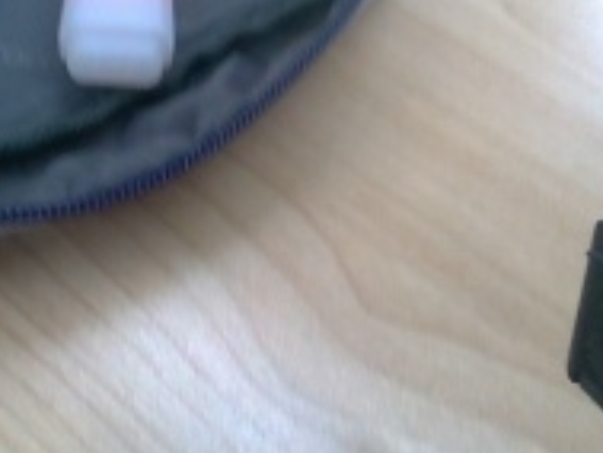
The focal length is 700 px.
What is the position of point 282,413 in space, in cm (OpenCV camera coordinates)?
(-0.4, 3.7, 13.9)

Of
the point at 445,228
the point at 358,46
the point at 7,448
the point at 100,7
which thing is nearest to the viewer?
the point at 7,448

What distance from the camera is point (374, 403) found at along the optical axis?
14.4 cm

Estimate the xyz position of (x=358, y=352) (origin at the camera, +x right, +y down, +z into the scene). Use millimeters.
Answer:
(11, 26, 149)

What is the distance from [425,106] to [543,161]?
0.03m

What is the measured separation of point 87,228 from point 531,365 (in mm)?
98

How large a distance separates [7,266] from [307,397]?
0.224ft

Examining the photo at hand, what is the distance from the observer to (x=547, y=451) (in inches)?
5.79

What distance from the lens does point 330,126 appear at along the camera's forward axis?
17.8cm

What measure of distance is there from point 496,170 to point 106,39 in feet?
0.33

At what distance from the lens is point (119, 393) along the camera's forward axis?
0.438ft

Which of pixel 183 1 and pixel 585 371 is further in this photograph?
pixel 183 1

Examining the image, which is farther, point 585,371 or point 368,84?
point 368,84

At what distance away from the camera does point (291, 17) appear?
17.1cm

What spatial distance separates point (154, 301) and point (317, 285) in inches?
1.40

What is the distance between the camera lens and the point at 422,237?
0.17 m

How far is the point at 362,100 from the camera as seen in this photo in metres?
0.18

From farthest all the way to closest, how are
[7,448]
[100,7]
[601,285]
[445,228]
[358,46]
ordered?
[358,46] > [445,228] > [100,7] > [7,448] > [601,285]

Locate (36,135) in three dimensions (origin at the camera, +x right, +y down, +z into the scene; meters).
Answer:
(-0.058, -0.020, 0.143)

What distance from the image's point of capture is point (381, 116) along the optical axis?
0.18 m

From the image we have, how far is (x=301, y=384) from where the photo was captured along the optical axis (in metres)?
0.14

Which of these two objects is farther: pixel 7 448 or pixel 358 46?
pixel 358 46

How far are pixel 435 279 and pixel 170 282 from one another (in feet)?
0.19
